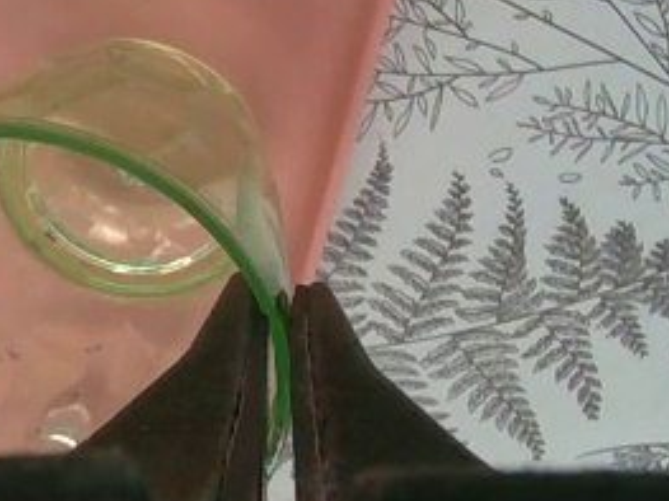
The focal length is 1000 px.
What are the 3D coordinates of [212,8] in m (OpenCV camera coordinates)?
(-0.025, -0.050, 0.202)

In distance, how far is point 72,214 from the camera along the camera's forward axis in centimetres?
19.5

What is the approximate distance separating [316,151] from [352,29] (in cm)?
2.8

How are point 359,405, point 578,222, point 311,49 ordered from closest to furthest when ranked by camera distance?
point 359,405
point 311,49
point 578,222

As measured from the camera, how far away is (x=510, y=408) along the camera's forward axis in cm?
25.4

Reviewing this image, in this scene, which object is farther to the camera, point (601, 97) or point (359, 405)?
point (601, 97)

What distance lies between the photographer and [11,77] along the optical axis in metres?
0.200

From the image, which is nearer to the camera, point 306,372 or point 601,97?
point 306,372

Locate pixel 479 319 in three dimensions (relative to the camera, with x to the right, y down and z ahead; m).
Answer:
(0.034, 0.016, 0.242)

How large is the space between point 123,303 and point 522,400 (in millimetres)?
109

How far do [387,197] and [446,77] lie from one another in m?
0.030

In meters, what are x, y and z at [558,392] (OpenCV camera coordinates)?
(0.055, 0.035, 0.253)

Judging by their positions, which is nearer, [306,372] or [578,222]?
[306,372]

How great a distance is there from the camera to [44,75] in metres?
0.193

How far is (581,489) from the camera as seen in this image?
3.6 centimetres

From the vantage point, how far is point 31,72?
0.199 meters

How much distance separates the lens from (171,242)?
19.9 centimetres

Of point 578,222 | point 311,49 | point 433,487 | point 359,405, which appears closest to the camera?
point 433,487

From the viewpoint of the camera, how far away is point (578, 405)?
25.4 cm

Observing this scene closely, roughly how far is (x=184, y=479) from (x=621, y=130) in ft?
0.551

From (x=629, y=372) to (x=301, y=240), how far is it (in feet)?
0.294

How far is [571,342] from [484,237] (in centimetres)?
3.6

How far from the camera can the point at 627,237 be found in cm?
23.3
